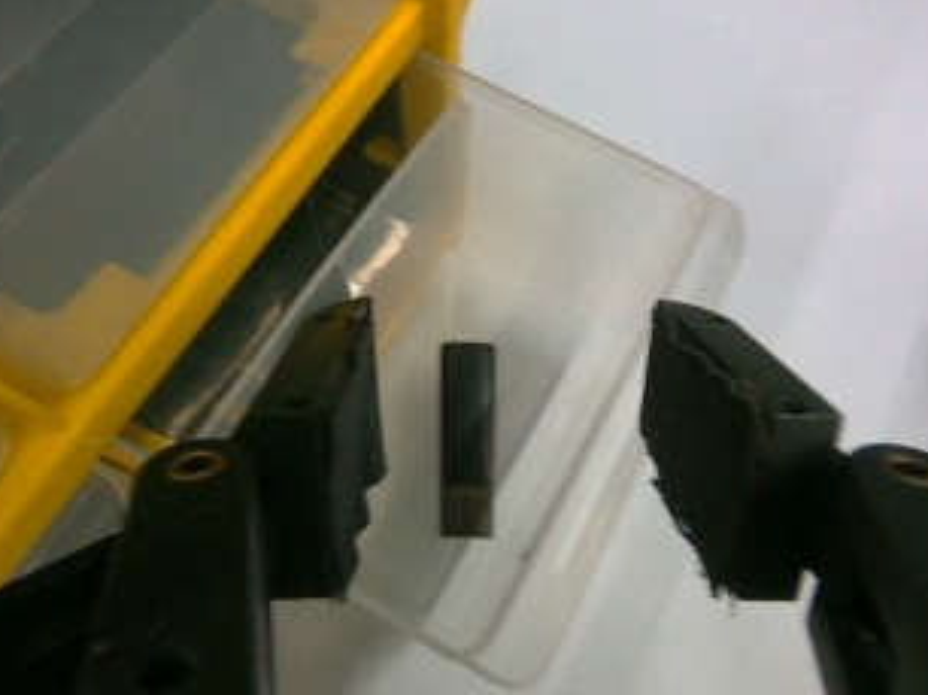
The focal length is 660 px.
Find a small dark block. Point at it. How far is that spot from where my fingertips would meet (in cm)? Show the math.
Where the fingertips would meet: at (508, 375), depth: about 11.4 cm
Small dark block: at (468, 435), depth: about 19.9 cm
Ahead = object depth - fingertip depth = 19.9 - 11.4 = 8.5 cm
Right of the fingertips: about -0.5 cm
Down from the fingertips: about 2.4 cm
Total distance = sqrt(ahead^2 + right^2 + down^2) = sqrt(8.5^2 + (-0.5)^2 + 2.4^2) = 8.8 cm
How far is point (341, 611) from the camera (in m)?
0.211
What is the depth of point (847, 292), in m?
0.259
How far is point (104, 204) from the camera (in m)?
0.131
